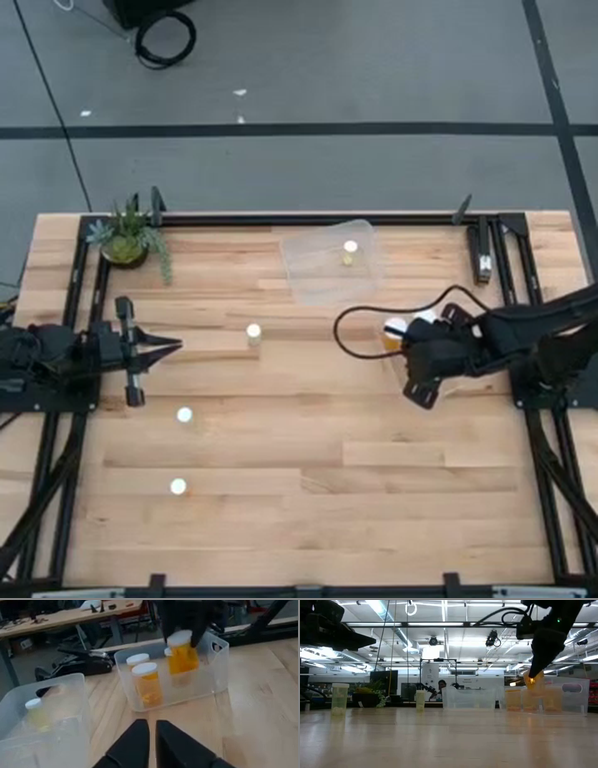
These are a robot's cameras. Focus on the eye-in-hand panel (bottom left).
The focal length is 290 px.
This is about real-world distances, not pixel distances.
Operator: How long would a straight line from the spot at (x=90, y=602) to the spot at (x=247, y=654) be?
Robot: About 2189 millimetres, straight-line.
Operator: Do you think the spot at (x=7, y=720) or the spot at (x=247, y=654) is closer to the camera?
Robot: Going with the spot at (x=7, y=720).
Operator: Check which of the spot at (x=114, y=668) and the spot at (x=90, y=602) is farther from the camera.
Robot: The spot at (x=90, y=602) sits farther back.
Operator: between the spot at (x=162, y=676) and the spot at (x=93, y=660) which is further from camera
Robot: Probably the spot at (x=93, y=660).
